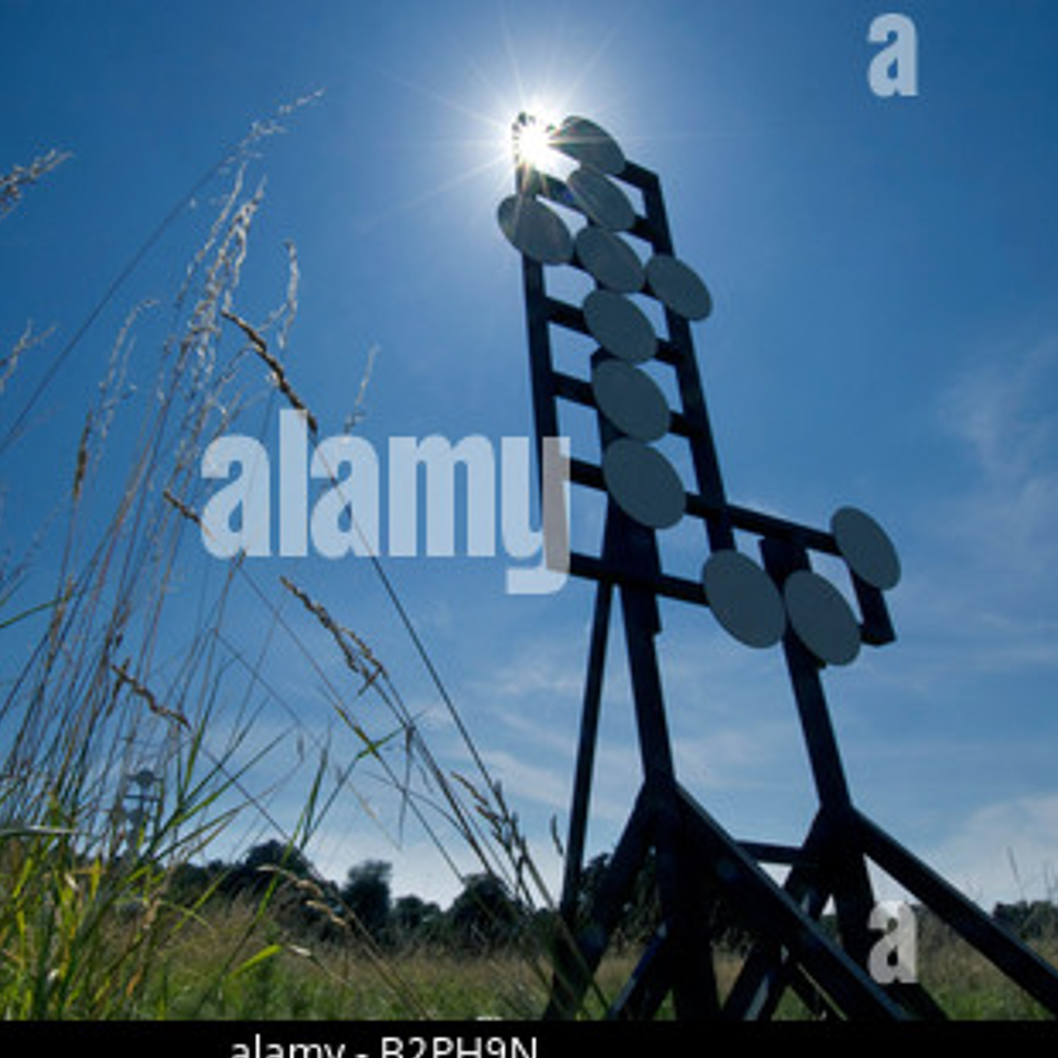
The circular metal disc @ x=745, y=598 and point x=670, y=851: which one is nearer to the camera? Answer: Point x=670, y=851
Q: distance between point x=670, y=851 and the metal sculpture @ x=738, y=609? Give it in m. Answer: 0.8 meters
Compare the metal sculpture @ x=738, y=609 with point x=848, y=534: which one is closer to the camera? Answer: The metal sculpture @ x=738, y=609
